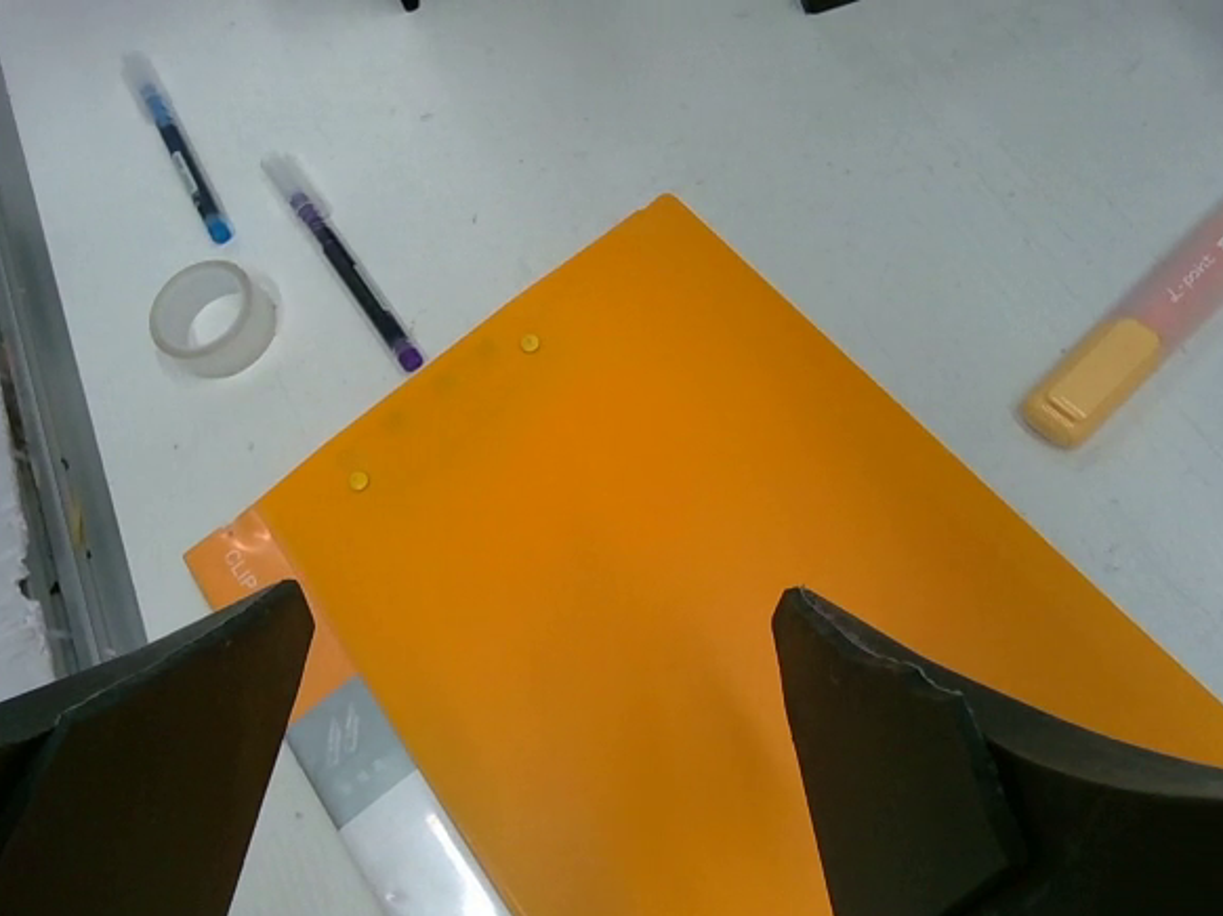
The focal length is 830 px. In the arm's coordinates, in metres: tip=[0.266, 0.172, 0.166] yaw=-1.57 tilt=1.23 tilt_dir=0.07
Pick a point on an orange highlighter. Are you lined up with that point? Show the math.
Orange highlighter: at (1200, 274)
Where the gripper would land, going straight down: (634, 699)
Error right in the picture ≈ 0.199 m
Error up in the picture ≈ 0.137 m
Picture right, in the arm's axes = (cos(yaw), sin(yaw)) = (cos(-1.57), sin(-1.57)) = (0.001, -1.000)
Picture up, in the arm's axes = (-sin(yaw), cos(yaw)) = (1.000, 0.001)
Move = error right * picture right + error up * picture up = 0.199 * (0.001, -1.000) + 0.137 * (1.000, 0.001) = (0.137, -0.199) m
New position = tip + move = (0.266, 0.172) + (0.137, -0.199) = (0.403, -0.027) m
Distance to move = sqrt(0.137^2 + (-0.199)^2) = 0.242 m
Lined up (within 0.02 m)? 0.242 >= 0.02, so no
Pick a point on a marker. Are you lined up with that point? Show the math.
Marker: at (309, 209)
Where the gripper would land, going straight down: (634, 699)
Error right in the picture ≈ -0.145 m
Error up in the picture ≈ 0.224 m
Picture right, in the arm's axes = (cos(yaw), sin(yaw)) = (cos(-1.57), sin(-1.57)) = (0.001, -1.000)
Picture up, in the arm's axes = (-sin(yaw), cos(yaw)) = (1.000, 0.001)
Move = error right * picture right + error up * picture up = -0.145 * (0.001, -1.000) + 0.224 * (1.000, 0.001) = (0.224, 0.145) m
New position = tip + move = (0.266, 0.172) + (0.224, 0.145) = (0.490, 0.317) m
Distance to move = sqrt(0.224^2 + 0.145^2) = 0.267 m
Lined up (within 0.02 m)? 0.267 >= 0.02, so no
